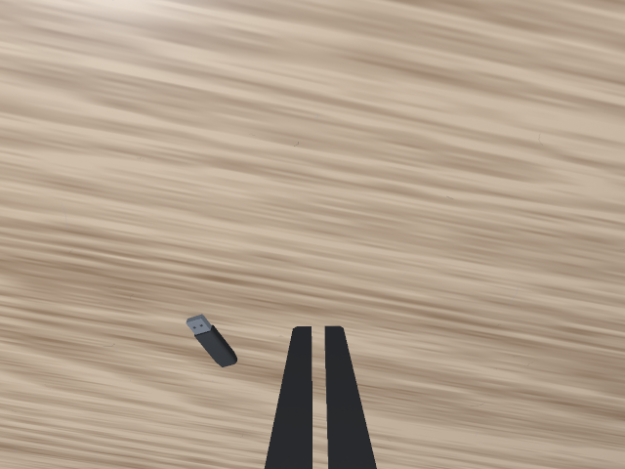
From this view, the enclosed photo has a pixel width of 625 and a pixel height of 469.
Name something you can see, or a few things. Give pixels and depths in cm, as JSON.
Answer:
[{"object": "USB stick", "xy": [212, 341], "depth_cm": 34.0}]

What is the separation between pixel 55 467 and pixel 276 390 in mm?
246

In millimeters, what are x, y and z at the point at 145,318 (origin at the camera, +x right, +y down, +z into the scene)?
(-112, 56, 340)

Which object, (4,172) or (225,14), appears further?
(4,172)

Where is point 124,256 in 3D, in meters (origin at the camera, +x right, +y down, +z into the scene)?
(-0.114, 0.013, 0.309)

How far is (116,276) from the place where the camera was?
0.319m

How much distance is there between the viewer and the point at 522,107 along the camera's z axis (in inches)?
9.47

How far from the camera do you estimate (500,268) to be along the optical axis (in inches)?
11.79

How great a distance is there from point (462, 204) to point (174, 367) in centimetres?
23.5

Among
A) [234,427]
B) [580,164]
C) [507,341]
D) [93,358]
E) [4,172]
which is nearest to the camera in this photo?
[580,164]

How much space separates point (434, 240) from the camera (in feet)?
0.951

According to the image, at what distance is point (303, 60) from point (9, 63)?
139 mm

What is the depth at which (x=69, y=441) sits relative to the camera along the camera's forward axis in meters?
0.437

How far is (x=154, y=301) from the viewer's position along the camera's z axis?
33.0cm

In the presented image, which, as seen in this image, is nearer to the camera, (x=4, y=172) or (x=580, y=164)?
(x=580, y=164)

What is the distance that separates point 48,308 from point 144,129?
16.0cm

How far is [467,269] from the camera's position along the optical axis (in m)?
0.301

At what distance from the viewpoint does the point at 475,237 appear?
0.287 metres
